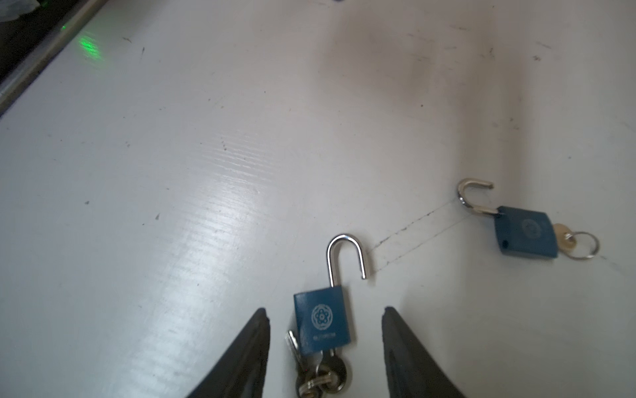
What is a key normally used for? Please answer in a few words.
Opening and closing locks.
From this vantage point, how far off is the shackle seen at (345, 254)?
12.5 centimetres
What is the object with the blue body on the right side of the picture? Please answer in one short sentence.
It is an open padlock with a key in it.
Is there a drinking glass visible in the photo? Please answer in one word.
No
how far away is the blue padlock seen at (322, 321) from the shackle seen at (345, 254)
3.4 centimetres
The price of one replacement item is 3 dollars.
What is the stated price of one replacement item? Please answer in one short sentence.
The stated price is 3 dollars.
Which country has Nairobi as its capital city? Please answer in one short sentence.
Nairobi is the capital city of Kenya.
How far does the camera sit from the blue padlock seen at (322, 321)?
10.5 centimetres
